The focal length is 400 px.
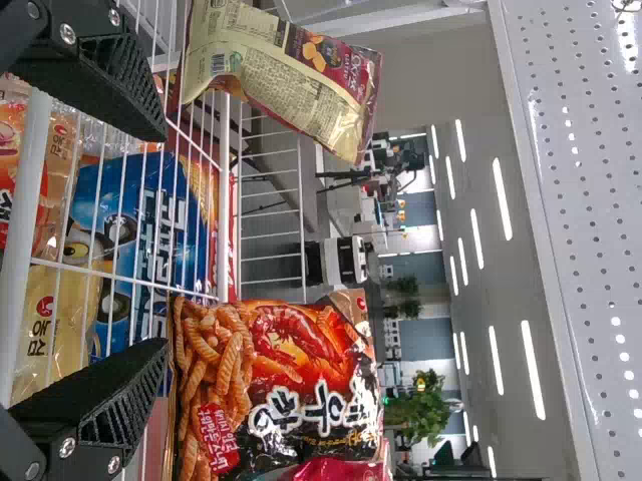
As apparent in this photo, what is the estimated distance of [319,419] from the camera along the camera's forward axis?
1.109 ft

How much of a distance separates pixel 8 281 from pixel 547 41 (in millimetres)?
536

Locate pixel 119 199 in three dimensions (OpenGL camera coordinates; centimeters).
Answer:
(-21.7, 4.1, -41.5)

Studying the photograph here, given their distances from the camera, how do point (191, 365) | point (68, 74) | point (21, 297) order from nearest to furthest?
point (68, 74) < point (21, 297) < point (191, 365)

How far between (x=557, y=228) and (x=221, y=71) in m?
0.370

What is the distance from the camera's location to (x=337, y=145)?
470 millimetres

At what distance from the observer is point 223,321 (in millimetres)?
340

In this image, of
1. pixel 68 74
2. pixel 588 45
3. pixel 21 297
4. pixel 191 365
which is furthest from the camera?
pixel 588 45

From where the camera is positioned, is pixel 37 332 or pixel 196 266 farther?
pixel 196 266

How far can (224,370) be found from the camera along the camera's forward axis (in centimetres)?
32.0

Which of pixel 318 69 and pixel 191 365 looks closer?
pixel 191 365

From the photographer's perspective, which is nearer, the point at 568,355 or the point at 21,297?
the point at 21,297

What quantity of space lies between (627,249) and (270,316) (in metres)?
0.342

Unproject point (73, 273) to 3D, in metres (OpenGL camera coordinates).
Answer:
(-0.228, -0.032, -0.356)

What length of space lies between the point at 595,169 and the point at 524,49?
6.27 inches

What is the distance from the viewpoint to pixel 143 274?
40.5cm

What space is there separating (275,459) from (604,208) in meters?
0.383

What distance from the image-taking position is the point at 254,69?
403mm

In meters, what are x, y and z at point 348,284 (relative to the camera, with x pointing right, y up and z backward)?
(0.240, -0.478, -4.113)

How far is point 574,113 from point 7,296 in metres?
0.504

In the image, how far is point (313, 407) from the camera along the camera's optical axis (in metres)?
0.337

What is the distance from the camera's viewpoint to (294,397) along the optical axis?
0.331m

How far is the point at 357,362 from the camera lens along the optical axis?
1.234ft
